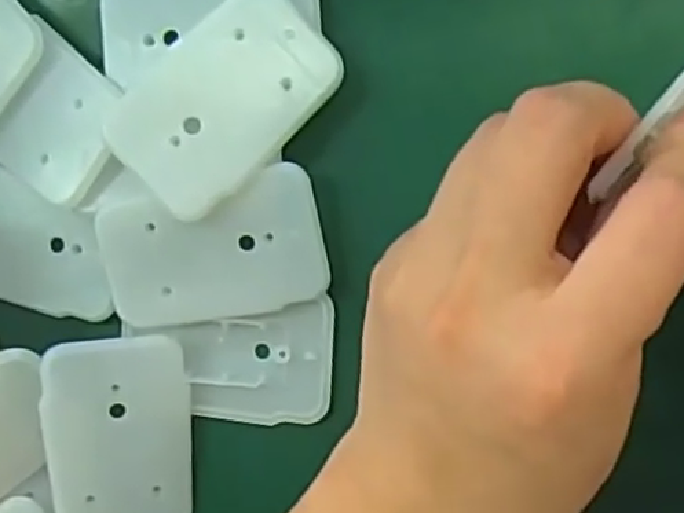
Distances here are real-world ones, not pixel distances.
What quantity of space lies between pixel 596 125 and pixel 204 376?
6.21 inches

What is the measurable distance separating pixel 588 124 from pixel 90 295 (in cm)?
17.5

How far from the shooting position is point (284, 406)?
28.6 centimetres

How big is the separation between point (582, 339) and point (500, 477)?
0.124 feet

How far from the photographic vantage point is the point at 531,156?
0.563 feet

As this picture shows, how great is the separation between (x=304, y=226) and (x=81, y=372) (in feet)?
0.269

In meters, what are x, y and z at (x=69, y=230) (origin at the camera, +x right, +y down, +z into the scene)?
(-0.087, -0.008, 0.284)

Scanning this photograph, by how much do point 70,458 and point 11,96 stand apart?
11.4 cm

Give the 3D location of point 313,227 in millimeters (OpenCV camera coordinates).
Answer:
(-9, -9, 271)

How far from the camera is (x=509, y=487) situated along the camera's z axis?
188 millimetres

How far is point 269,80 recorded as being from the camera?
265mm

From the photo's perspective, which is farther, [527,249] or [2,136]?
[2,136]

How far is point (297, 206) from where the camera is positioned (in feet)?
0.883

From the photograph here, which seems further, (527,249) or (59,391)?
(59,391)

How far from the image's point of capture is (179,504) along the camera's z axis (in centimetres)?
29.2

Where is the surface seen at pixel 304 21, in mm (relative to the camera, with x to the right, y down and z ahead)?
(-11, -70, 266)

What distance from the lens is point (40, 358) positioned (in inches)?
10.64

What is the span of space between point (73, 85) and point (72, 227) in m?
0.044

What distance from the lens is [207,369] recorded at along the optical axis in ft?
0.934

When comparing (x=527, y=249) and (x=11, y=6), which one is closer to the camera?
(x=527, y=249)

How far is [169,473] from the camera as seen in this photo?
28.9 cm
